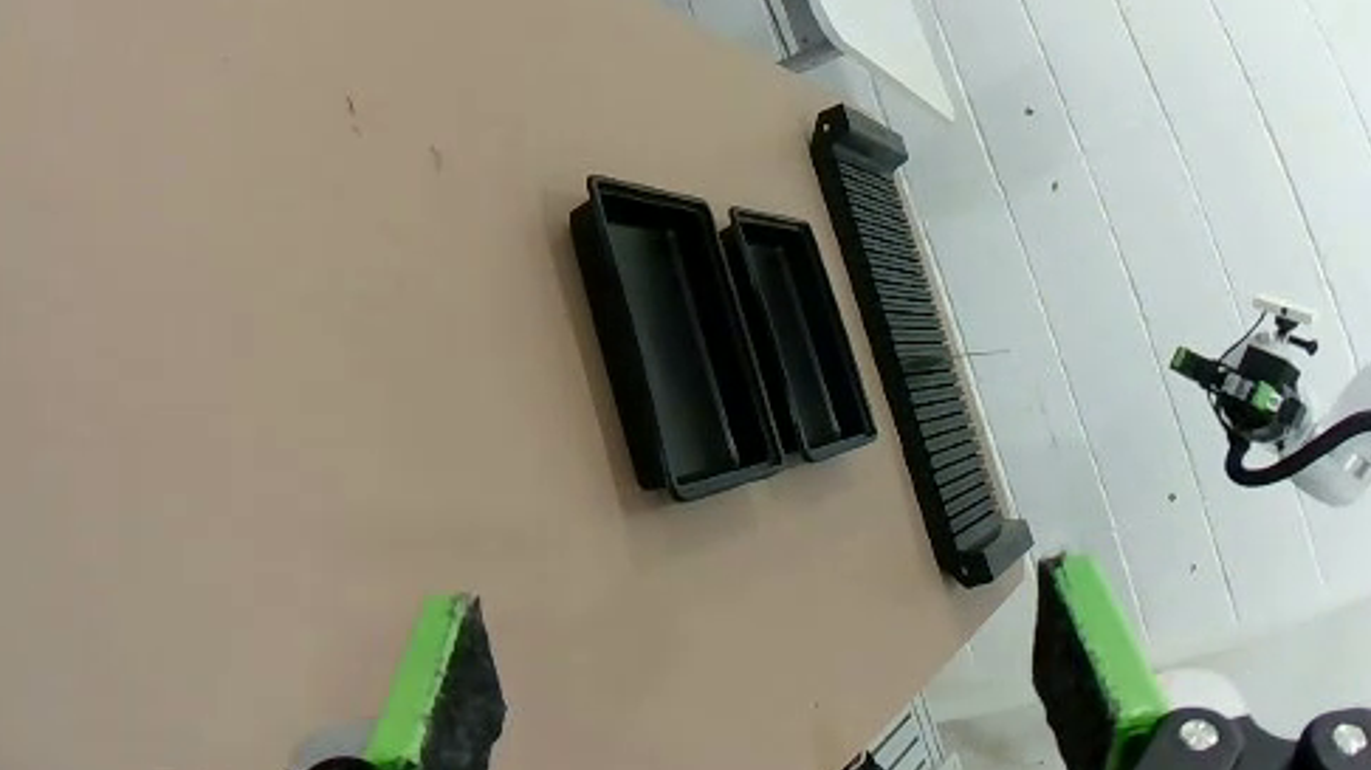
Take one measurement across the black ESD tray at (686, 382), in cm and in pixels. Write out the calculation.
True size ≈ 18.9 cm
Edges: (631, 185), (716, 492)
Size in the image = √((716 - 631)² + (492 - 185)²) = 319 px
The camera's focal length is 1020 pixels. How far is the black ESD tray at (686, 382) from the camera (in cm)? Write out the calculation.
Distance = focal length × true size / size in the image = 1020 × 18.9 / 319 = 60.4 cm
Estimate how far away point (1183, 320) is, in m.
1.913
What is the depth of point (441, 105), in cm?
51.1
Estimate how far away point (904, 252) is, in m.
1.060
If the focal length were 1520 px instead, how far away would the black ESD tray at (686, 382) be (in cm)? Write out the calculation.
Distance = focal length × true size / size in the image = 1520 × 18.9 / 319 = 90.1 cm
